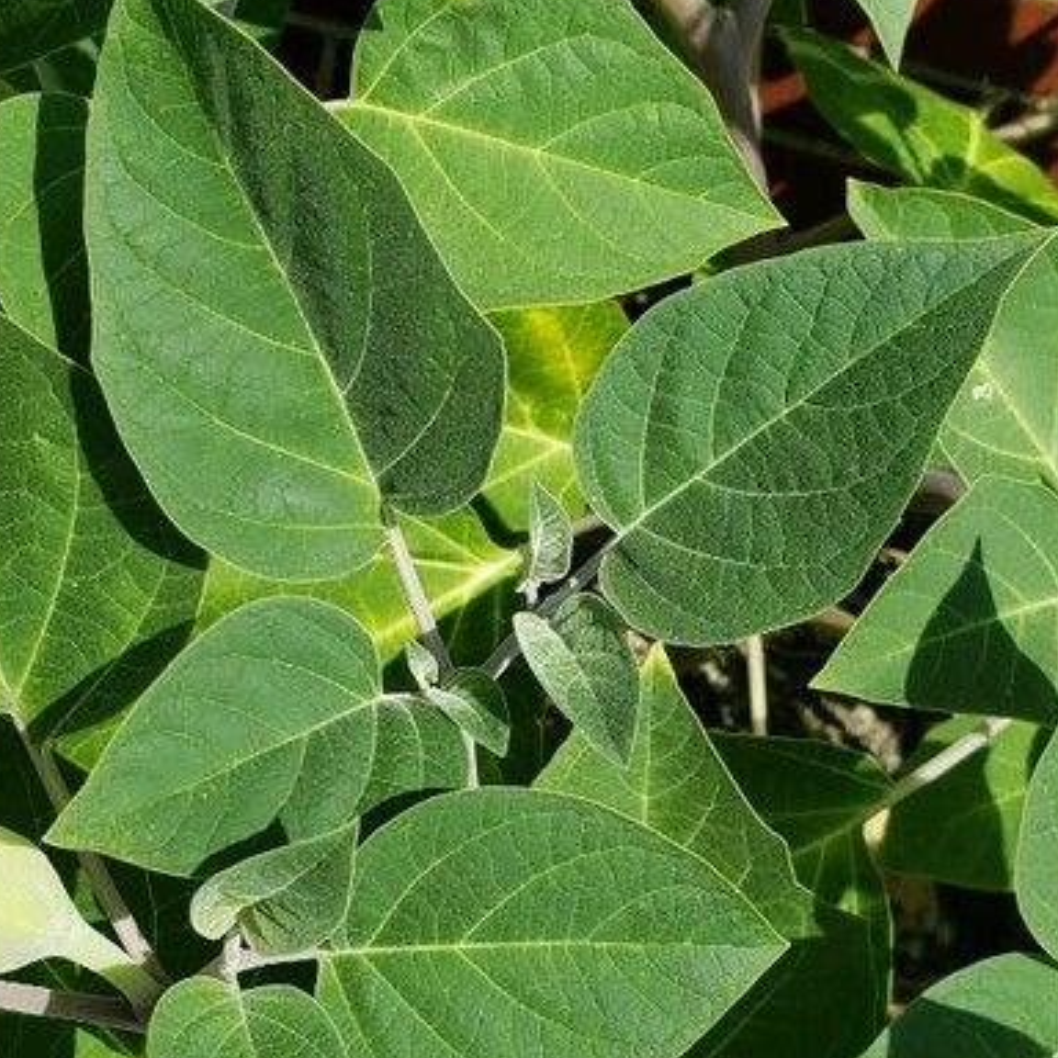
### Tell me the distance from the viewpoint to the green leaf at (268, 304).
Looks like 65.5 centimeters.

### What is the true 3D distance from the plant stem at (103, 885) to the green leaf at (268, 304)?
Roughly 12.7 centimeters.

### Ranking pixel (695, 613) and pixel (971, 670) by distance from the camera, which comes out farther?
pixel (971, 670)

